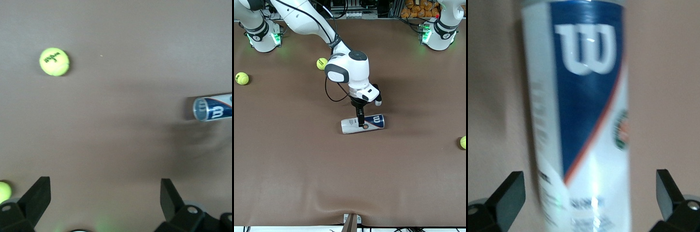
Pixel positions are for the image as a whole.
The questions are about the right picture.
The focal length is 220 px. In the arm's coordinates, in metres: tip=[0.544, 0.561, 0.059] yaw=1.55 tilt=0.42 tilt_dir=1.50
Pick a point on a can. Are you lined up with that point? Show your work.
Can: at (582, 128)
Where the gripper would land: (591, 175)
Error right in the picture ≈ -0.007 m
Error up in the picture ≈ 0.038 m
Picture right, in the arm's axes = (cos(yaw), sin(yaw)) = (cos(1.55), sin(1.55)) = (0.021, 1.000)
Picture up, in the arm's axes = (-sin(yaw), cos(yaw)) = (-1.000, 0.021)
Move = error right × picture right + error up × picture up = -0.007 × (0.021, 1.000) + 0.038 × (-1.000, 0.021) = (-0.038, -0.006) m
Target = tip + move = (0.544, 0.561) + (-0.038, -0.006) = (0.506, 0.555) m
Length of the move = √((-0.038)² + (-0.006)²) = 0.038 m
Lined up (within 0.02 m)? 0.038 ≥ 0.02, so no
